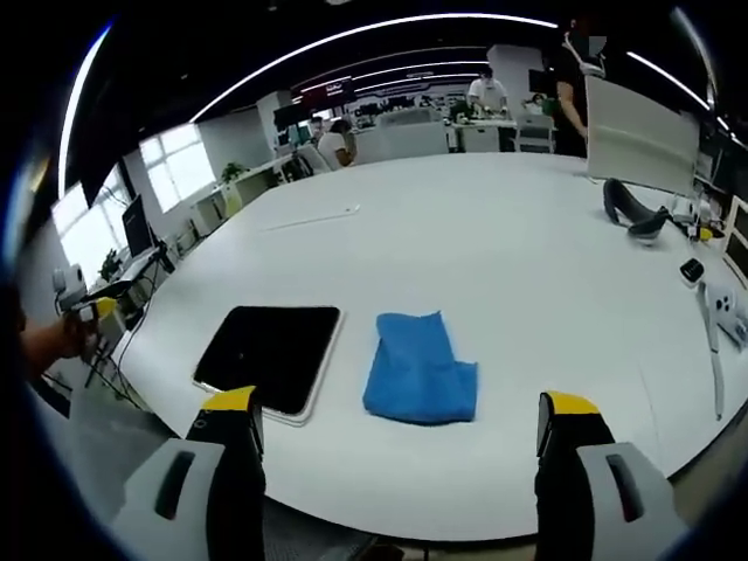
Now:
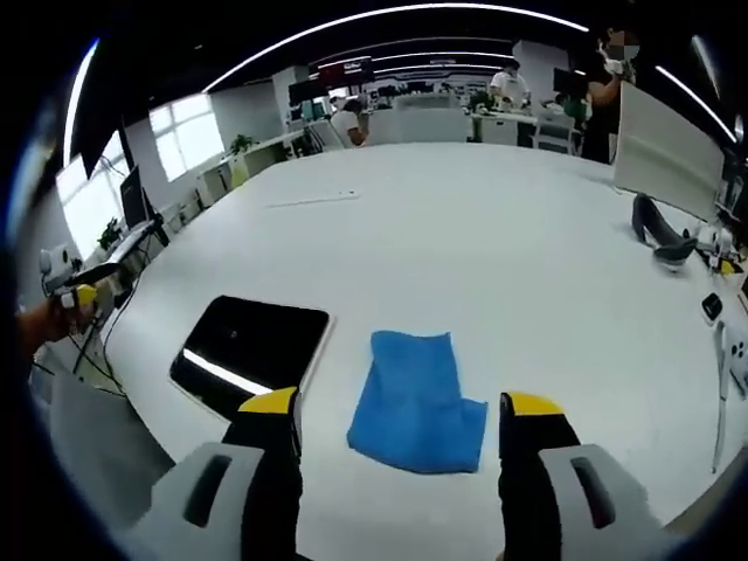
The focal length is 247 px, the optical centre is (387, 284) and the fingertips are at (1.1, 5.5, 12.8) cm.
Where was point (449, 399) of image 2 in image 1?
[445, 362]
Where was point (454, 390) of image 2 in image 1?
[448, 355]
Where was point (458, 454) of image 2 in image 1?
[457, 406]
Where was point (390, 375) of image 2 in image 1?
[396, 348]
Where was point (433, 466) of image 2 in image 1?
[436, 418]
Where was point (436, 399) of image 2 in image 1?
[434, 363]
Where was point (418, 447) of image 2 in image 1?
[423, 403]
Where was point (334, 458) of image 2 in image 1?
[353, 421]
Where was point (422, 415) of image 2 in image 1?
[424, 378]
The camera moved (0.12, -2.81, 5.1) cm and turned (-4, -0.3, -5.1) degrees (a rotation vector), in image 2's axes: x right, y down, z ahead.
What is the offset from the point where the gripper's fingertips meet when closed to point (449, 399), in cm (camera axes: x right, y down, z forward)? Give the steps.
Match in image 1: (445, 362)
Lens distortion: too large to triangulate
Depth ≈ 17.7 cm
Right of the camera ≈ 4.9 cm
Down from the camera ≈ 9.1 cm
From the fingertips = (right, down, depth) − fingertips = (4.9, 9.1, 17.7) − (1.1, 5.5, 12.8) = (3.8, 3.6, 4.9) cm
Would the fingertips close on that exact spot? no
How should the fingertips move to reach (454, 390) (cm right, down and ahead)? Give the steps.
Match in image 1: (448, 355)
Lens distortion: too large to triangulate
Depth ≈ 18.2 cm
Right of the camera ≈ 5.4 cm
Down from the camera ≈ 8.6 cm
From the fingertips = (right, down, depth) − fingertips = (5.4, 8.6, 18.2) − (1.1, 5.5, 12.8) = (4.3, 3.1, 5.4) cm
Would the fingertips close on that exact spot? no
